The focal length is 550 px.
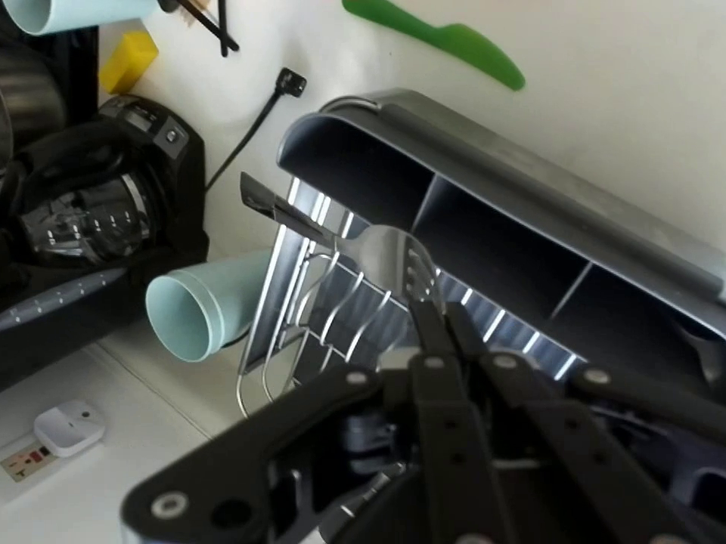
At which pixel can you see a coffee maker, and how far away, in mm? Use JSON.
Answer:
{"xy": [77, 219], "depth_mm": 564}

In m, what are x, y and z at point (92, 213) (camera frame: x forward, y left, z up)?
(0.573, 0.285, 0.062)

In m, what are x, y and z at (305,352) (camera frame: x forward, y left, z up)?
(0.584, 0.061, -0.085)

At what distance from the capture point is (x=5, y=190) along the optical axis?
1.679 ft

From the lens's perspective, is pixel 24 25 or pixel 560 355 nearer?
pixel 560 355

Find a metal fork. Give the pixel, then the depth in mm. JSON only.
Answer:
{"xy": [383, 254], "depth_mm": 192}

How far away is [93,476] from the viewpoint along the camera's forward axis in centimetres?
59.3

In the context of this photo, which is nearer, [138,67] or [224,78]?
[224,78]

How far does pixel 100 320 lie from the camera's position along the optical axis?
0.592 meters

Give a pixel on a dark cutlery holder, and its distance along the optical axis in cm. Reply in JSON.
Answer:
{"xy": [629, 227], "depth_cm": 31.2}

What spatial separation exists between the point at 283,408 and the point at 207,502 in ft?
0.089

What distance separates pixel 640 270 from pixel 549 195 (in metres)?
0.061

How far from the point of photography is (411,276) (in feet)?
0.612

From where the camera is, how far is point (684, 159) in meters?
0.383

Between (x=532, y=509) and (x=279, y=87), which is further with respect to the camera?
(x=279, y=87)

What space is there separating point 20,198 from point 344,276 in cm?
31.7

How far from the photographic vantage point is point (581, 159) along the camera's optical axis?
16.45 inches

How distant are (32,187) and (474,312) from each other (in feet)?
1.397

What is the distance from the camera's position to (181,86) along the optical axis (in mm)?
615

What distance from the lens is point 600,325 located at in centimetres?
32.0

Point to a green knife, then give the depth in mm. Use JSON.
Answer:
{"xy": [448, 38], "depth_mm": 440}

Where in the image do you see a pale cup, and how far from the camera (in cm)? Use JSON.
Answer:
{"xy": [206, 307], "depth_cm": 48.9}
